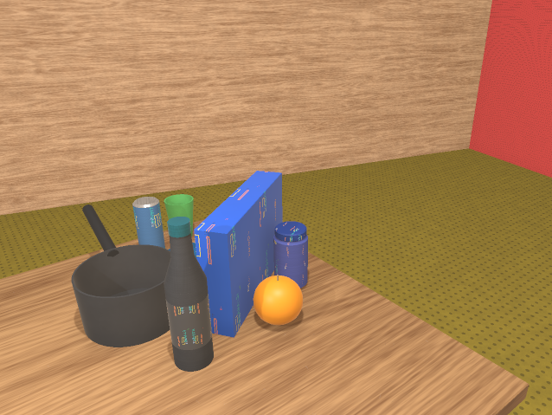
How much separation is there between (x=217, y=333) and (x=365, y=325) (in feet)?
0.809

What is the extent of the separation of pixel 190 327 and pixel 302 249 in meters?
0.267

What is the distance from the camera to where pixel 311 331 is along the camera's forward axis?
0.746 m

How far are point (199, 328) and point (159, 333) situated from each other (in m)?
0.130

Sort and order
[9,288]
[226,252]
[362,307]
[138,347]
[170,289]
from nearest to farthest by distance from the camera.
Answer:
[170,289], [226,252], [138,347], [362,307], [9,288]

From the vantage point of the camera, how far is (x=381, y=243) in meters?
2.880

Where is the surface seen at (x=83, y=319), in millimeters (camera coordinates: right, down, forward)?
(-309, 179, 726)

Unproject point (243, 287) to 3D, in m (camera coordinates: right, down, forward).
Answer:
(-0.054, 0.133, 0.752)

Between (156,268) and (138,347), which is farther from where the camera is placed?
(156,268)

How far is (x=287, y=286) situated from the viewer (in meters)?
0.737

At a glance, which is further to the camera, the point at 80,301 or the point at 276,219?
the point at 276,219

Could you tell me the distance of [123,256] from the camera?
2.734ft

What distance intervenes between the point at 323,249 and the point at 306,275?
6.499 feet

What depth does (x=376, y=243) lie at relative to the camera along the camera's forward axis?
2.881 metres

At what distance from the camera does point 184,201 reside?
1.071 meters

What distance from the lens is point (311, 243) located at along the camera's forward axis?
2.908m

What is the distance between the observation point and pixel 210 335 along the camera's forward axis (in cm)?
67.1
